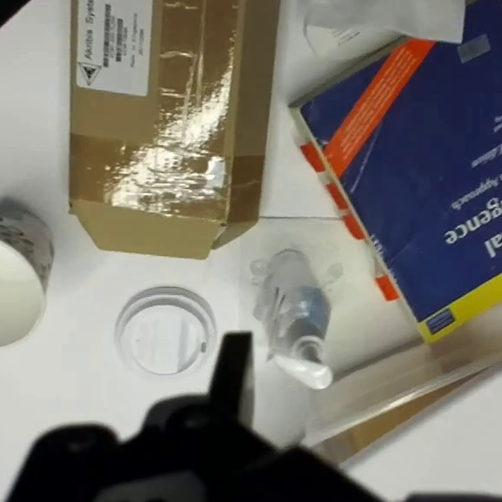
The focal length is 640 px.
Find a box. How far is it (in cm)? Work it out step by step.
Pixel: (172, 40)
Opposite edges: (71, 111), (268, 113)
Apparent size = √((268 − 71)² + (113 − 111)²) = 197 px
Actual size ≈ 14.7 cm
Depth = focal length × actual size / apparent size = 640 × 14.7 / 197 = 47.8 cm
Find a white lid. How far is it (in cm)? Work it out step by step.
Pixel: (164, 323)
Opposite edges: (116, 331), (215, 331)
Apparent size = 215 − 116 = 99 px
Actual size ≈ 8.7 cm
Depth = focal length × actual size / apparent size = 640 × 8.7 / 99 = 56.2 cm
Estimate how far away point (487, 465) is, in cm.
52.4
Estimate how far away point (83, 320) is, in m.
0.575
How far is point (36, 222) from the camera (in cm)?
53.4
